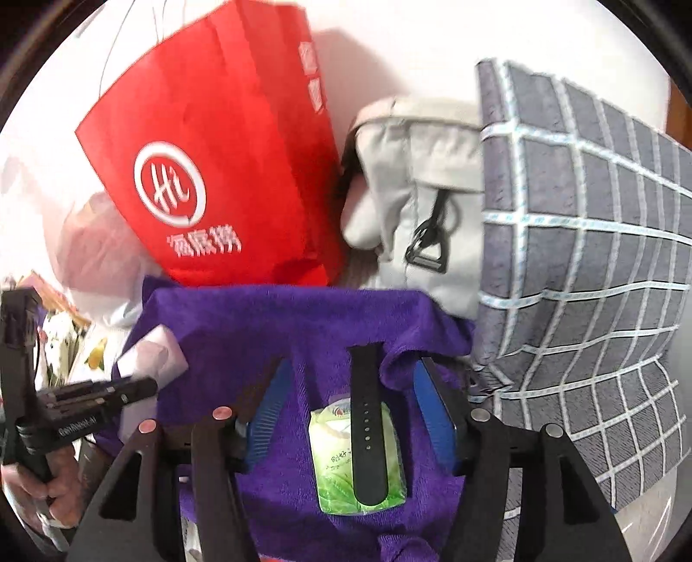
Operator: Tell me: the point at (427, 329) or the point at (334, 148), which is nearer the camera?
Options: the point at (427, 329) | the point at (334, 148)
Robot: the point at (427, 329)
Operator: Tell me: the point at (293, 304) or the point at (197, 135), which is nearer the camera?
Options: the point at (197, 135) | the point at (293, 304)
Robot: the point at (197, 135)
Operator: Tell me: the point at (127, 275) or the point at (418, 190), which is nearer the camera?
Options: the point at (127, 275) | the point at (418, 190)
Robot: the point at (418, 190)
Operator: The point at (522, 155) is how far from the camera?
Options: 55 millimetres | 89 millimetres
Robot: 89 millimetres
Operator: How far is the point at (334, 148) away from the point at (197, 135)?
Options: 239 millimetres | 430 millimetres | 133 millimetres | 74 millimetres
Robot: 133 millimetres
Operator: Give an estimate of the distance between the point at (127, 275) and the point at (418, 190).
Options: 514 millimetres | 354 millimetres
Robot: 354 millimetres
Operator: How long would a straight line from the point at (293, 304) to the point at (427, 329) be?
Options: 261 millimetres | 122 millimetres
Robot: 122 millimetres
